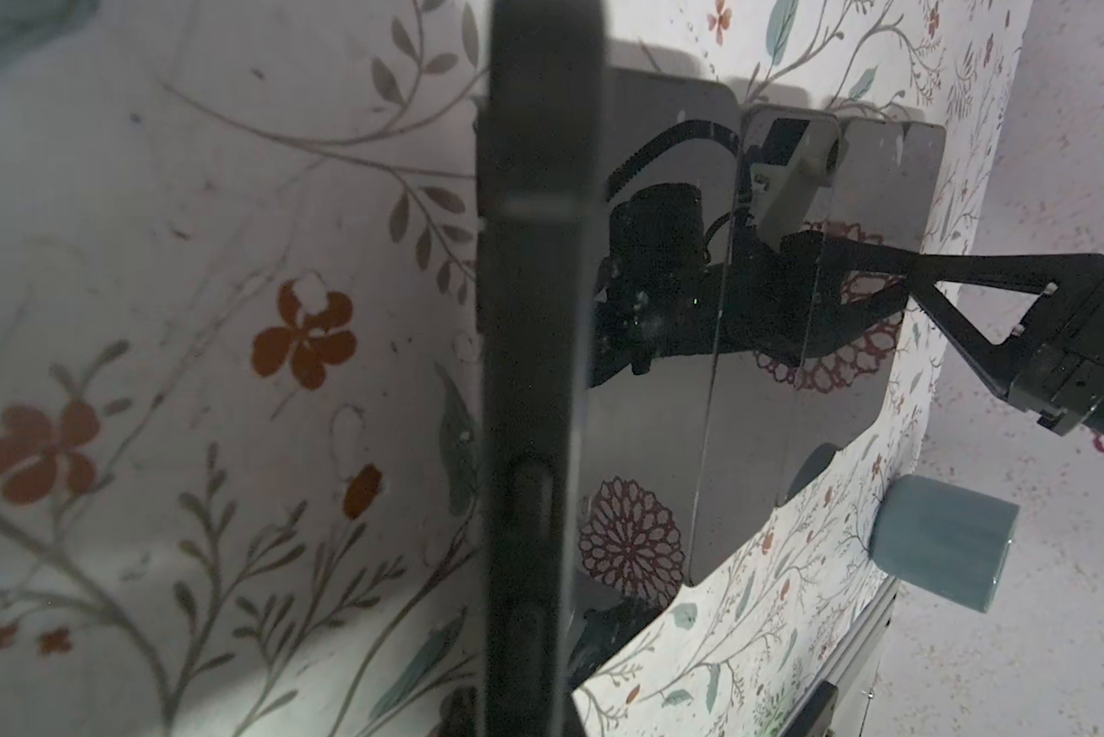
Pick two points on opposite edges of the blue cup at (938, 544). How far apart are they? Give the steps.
Physical size ≈ 7.3 cm
Edge pixels: (924, 589), (958, 487)
Apparent size = √((958 - 924)² + (589 - 487)²) = 108 px
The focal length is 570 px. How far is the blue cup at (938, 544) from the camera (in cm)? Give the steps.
Depth = focal length · physical size / apparent size = 570 · 7.3 / 108 = 38.5 cm
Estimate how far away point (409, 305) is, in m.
0.103
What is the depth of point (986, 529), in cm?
38.3
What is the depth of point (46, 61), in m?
0.063
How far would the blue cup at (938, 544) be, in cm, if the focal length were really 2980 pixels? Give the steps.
Depth = focal length · physical size / apparent size = 2980 · 7.3 / 108 = 201.4 cm
